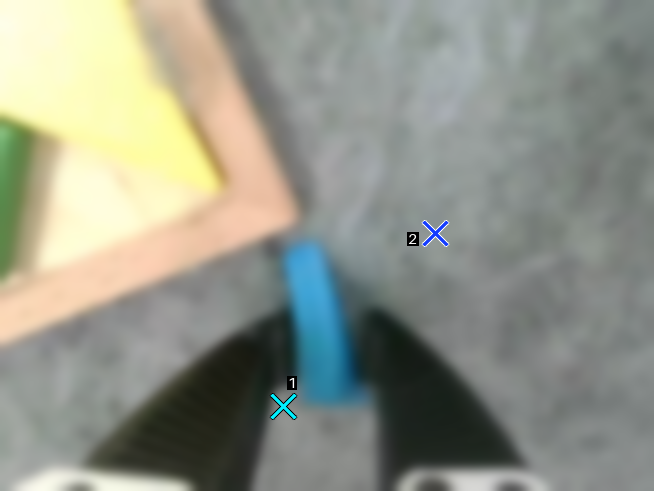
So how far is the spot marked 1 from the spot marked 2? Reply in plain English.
Roughly 6.1 centimeters.
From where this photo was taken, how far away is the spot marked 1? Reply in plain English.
Close to 13.4 centimeters.
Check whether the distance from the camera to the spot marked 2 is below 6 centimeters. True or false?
false
